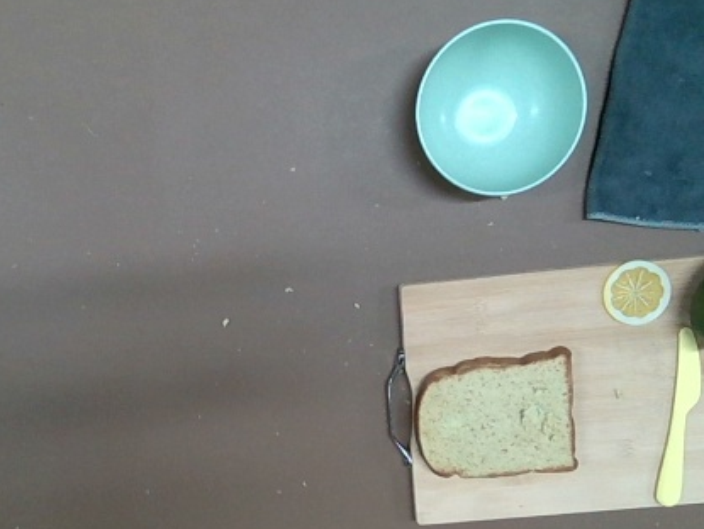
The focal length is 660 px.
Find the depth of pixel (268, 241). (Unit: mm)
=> roughly 593 mm
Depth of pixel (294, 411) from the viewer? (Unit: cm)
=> roughly 61.5 cm
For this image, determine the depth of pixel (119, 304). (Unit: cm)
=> roughly 59.2 cm
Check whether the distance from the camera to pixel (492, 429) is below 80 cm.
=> yes
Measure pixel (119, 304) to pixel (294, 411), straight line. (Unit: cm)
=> roughly 19.3 cm
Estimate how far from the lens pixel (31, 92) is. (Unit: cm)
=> roughly 56.5 cm
